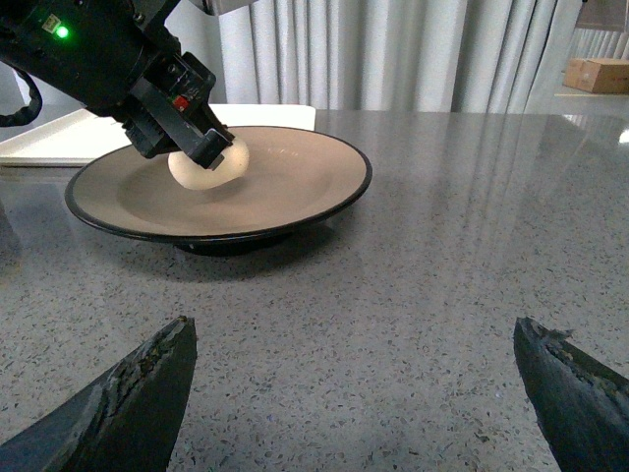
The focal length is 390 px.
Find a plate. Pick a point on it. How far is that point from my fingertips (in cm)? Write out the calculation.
Where the fingertips would meet: pixel (345, 328), depth ~ 10.0 cm
Plate: pixel (294, 187), depth ~ 34.1 cm
Forward = object depth - fingertip depth = 34.1 - 10.0 = 24.1 cm
Right of the fingertips ~ -2.6 cm
Down from the fingertips ~ -6.9 cm
Distance = sqrt(forward**2 + right**2 + down**2) = sqrt(24.1**2 + (-2.6)**2 + (-6.9)**2) = 25.2 cm
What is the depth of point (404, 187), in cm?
39.7
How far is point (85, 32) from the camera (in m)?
0.194
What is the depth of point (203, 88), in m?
0.238
